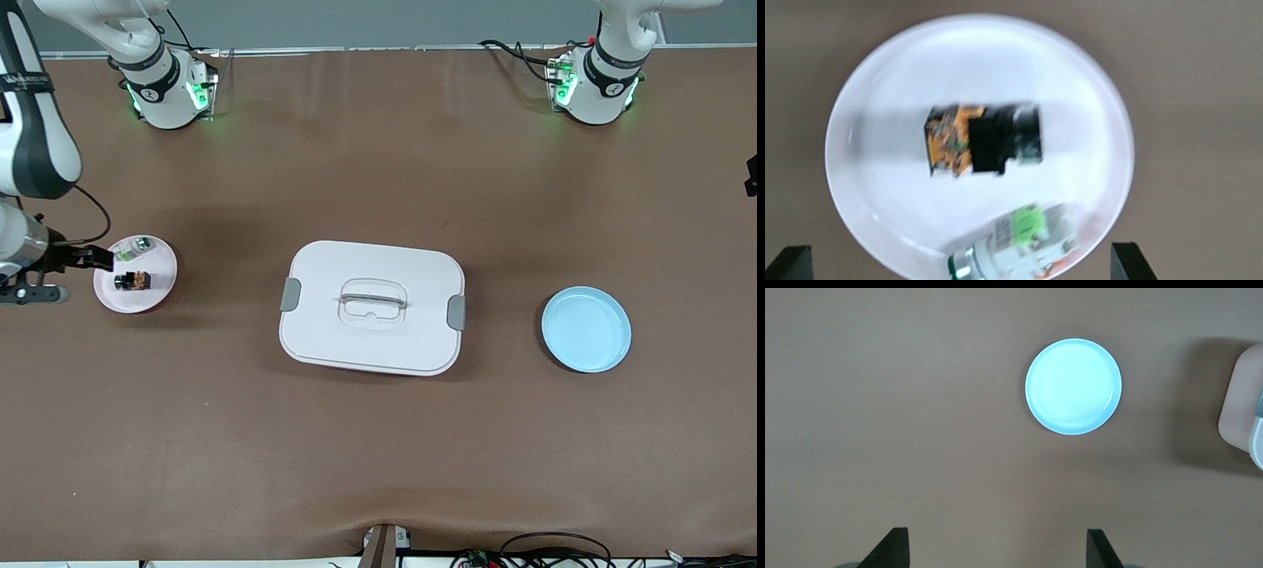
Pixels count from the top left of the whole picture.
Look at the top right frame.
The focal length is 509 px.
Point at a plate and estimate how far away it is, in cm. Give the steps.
Position in the image: (894, 172)
Edge pixels: (826, 154), (1133, 154)
Span in the image = 1133 - 826 = 307 px
Physical span: about 18.5 cm
Distance from the camera = focal length * physical span / span in the image = 509 * 18.5 / 307 = 30.7 cm
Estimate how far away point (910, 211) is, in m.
0.327
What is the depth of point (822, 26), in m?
0.298
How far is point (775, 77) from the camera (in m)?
0.306
